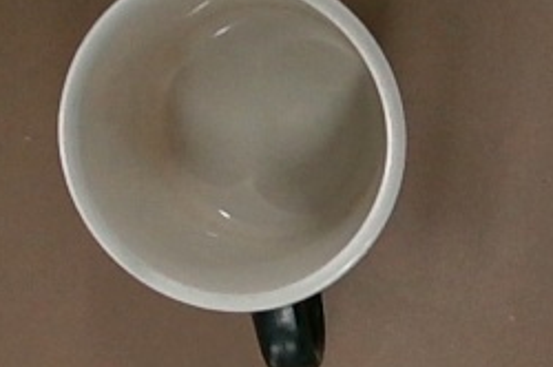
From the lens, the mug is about 318 millimeters away.
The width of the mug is 97 millimeters.
